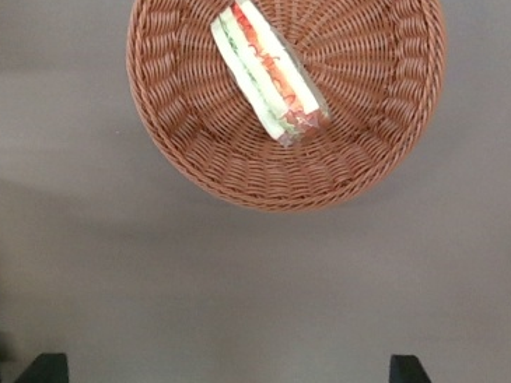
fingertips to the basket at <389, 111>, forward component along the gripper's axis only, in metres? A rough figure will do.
0.40
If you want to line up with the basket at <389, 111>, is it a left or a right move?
right
